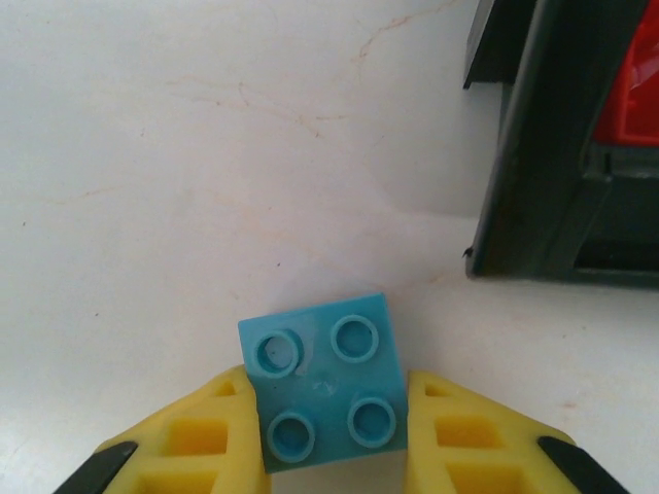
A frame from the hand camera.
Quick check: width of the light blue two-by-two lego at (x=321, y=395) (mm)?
30 millimeters, roughly.

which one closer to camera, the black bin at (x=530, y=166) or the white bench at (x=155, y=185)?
the black bin

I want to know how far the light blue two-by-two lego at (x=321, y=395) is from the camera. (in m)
0.080 meters from the camera.

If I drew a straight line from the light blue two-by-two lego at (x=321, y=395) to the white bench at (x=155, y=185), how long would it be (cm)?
Roughly 7.7 centimeters.

